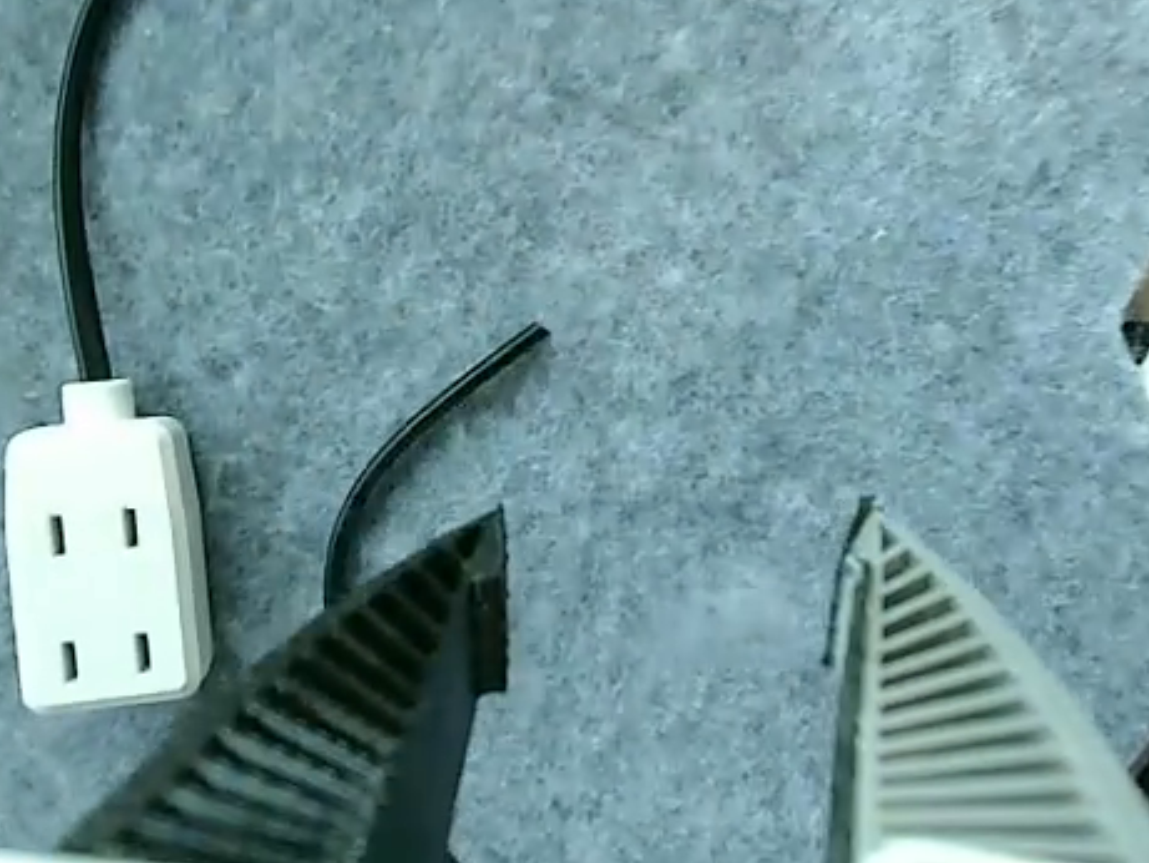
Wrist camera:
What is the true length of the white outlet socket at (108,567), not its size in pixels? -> 2.2 inches.
